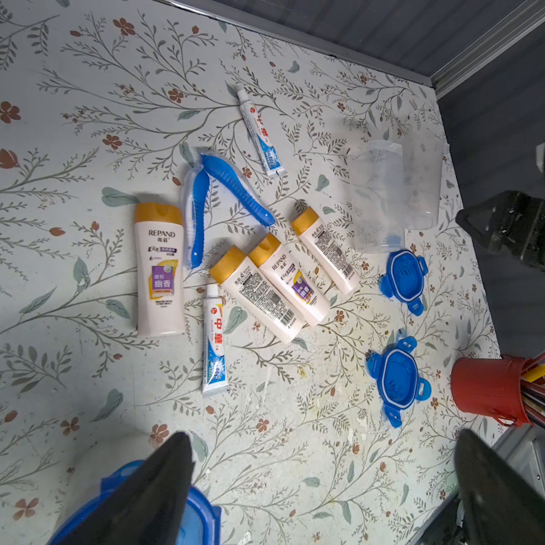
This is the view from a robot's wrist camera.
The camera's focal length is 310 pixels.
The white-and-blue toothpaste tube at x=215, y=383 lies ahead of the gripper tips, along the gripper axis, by 0.167 meters.
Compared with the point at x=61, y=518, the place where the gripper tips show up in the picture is higher.
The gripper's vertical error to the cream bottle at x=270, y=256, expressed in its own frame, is 0.055 meters down.
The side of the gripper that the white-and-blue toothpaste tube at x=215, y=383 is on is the left.
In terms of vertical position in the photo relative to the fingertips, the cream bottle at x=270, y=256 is further up.
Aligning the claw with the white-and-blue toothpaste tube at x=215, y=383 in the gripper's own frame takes 0.104 meters left and 0.145 meters down.
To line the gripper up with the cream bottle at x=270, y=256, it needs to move 0.055 meters left.
